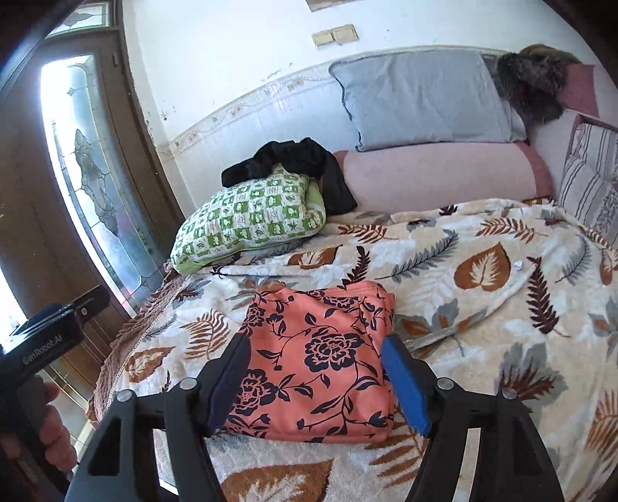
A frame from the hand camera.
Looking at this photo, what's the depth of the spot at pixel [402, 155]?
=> 62.5 centimeters.
